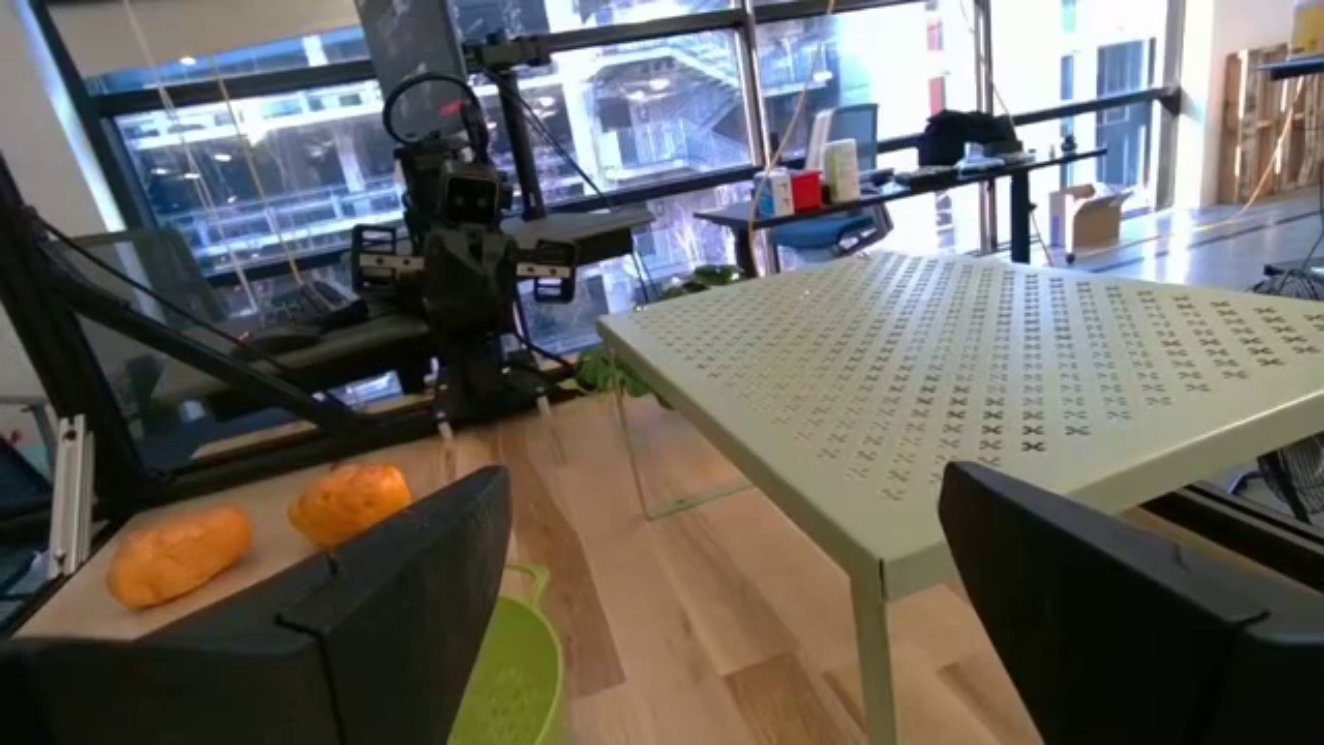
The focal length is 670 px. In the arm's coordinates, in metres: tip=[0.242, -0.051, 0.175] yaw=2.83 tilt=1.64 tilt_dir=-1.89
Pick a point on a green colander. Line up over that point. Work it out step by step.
Green colander: pixel (512, 706)
Where the gripper would land: (778, 698)
Offset right in the image ≈ -0.116 m
Offset up in the image ≈ 0.141 m
Image right, in the arm's axes = (cos(yaw), sin(yaw)) = (cos(2.83), sin(2.83)) = (-0.952, 0.307)
Image up, in the arm's axes = (-sin(yaw), cos(yaw)) = (-0.307, -0.952)
Move = offset right * image right + offset up * image up = -0.116 * (-0.952, 0.307) + 0.141 * (-0.307, -0.952) = (0.067, -0.170) m
Goal = tip + move = (0.242, -0.051) + (0.067, -0.170) = (0.309, -0.221) m
Length of the move = sqrt(0.067^2 + (-0.170)^2) = 0.183 m
Lined up already (within 0.02 m)? 0.183 >= 0.02, so no
